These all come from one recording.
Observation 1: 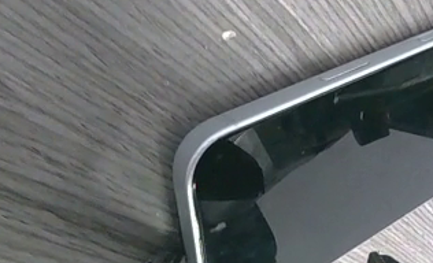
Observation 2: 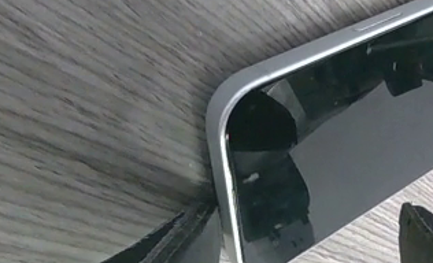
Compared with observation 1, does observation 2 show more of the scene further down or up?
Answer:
down
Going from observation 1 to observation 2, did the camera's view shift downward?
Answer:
yes
